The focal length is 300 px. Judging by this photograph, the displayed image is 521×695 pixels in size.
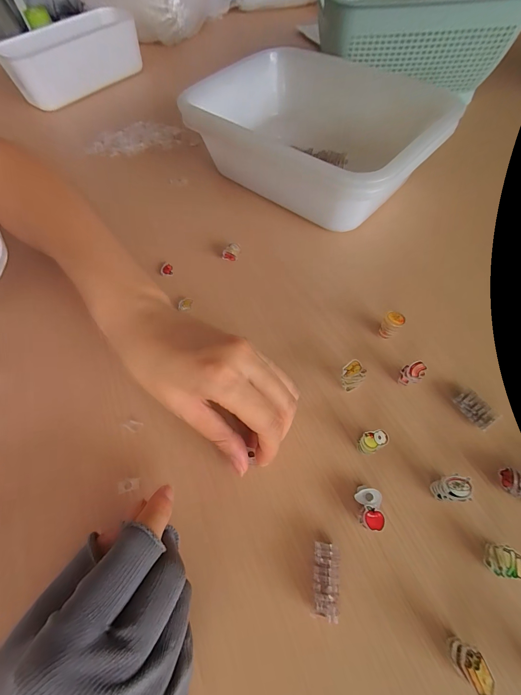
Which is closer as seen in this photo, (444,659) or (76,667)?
(76,667)

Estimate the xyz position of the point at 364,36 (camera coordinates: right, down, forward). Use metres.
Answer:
(0.127, -0.380, 0.367)

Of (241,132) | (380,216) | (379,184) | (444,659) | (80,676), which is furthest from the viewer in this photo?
(380,216)

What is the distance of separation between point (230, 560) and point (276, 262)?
0.24 m

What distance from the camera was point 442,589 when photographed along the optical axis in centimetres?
17.0

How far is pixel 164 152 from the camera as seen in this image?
1.336 ft

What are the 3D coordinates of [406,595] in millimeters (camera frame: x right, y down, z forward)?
(82, 140, 169)

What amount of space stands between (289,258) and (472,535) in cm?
25.4

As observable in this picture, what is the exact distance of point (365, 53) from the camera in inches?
15.12

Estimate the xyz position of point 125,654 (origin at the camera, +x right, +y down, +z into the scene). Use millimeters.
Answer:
(-53, 121, 118)

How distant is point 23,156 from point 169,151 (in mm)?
208

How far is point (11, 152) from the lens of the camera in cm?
23.9

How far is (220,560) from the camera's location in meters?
0.18

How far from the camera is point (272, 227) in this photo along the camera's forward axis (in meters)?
0.32

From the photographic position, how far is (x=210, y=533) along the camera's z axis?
18.6cm

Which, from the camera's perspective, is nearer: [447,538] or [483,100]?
[447,538]

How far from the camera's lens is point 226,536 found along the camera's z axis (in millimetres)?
185

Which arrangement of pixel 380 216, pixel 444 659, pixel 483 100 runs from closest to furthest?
pixel 444 659, pixel 380 216, pixel 483 100

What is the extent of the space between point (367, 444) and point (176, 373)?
130 mm

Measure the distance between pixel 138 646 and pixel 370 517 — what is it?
0.422 feet

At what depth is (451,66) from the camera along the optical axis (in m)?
0.39

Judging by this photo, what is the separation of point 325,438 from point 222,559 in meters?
0.10

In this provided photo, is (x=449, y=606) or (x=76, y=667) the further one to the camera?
(x=449, y=606)
